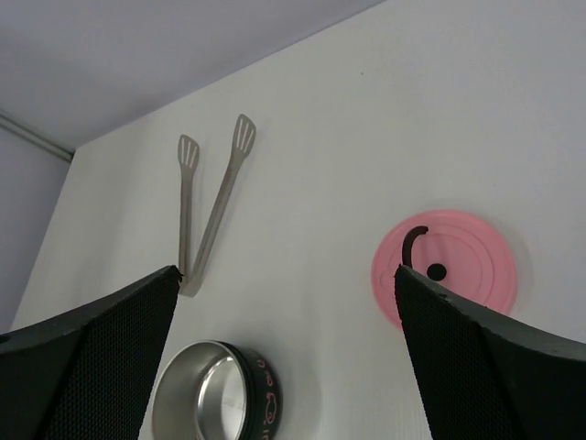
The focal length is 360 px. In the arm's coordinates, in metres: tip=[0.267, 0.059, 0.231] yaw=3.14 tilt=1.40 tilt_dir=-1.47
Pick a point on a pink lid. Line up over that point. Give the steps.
Pink lid: at (461, 242)
Going straight down, the gripper lands at: (412, 348)
Offset right in the picture ≈ 0.059 m
Offset up in the picture ≈ 0.083 m
Picture right, in the arm's axes = (cos(yaw), sin(yaw)) = (cos(3.14), sin(3.14)) = (-1.000, 0.002)
Picture up, in the arm's axes = (-sin(yaw), cos(yaw)) = (-0.002, -1.000)
Move = offset right × picture right + offset up × picture up = 0.059 × (-1.000, 0.002) + 0.083 × (-0.002, -1.000) = (-0.059, -0.083) m
Goal = tip + move = (0.267, 0.059) + (-0.059, -0.083) = (0.208, -0.024) m
Distance to move = √((-0.059)² + (-0.083)²) = 0.102 m
Lined up already (within 0.02 m)? 0.102 ≥ 0.02, so no
